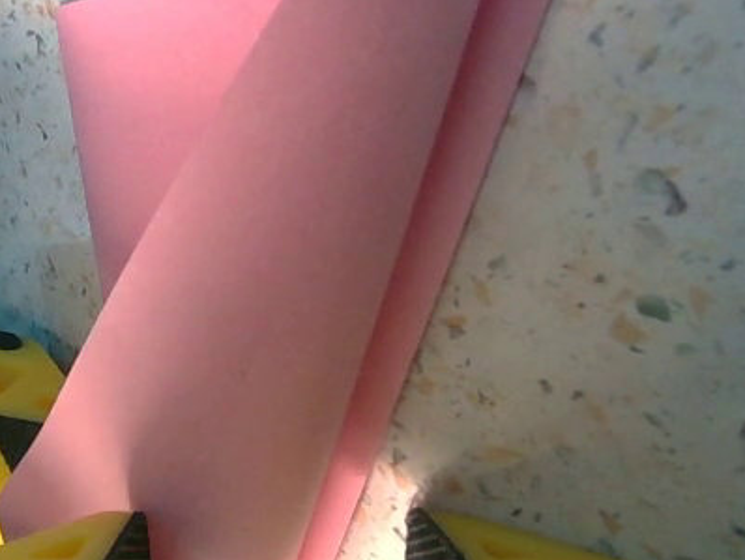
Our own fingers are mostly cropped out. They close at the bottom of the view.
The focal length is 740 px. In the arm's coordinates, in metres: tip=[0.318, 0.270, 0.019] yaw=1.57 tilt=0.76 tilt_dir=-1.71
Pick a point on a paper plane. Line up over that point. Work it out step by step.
Paper plane: pixel (289, 231)
Where the gripper would land: (304, 530)
Offset right in the picture ≈ -0.001 m
Offset up in the picture ≈ 0.041 m
Picture right, in the arm's axes = (cos(yaw), sin(yaw)) = (cos(1.57), sin(1.57)) = (0.001, 1.000)
Picture up, in the arm's axes = (-sin(yaw), cos(yaw)) = (-1.000, 0.001)
Move = offset right × picture right + offset up × picture up = -0.001 × (0.001, 1.000) + 0.041 × (-1.000, 0.001) = (-0.041, -0.001) m
Goal = tip + move = (0.318, 0.270) + (-0.041, -0.001) = (0.277, 0.269) m
Distance to move = √((-0.041)² + (-0.001)²) = 0.041 m
Lined up already (within 0.02 m)? 0.041 ≥ 0.02, so no
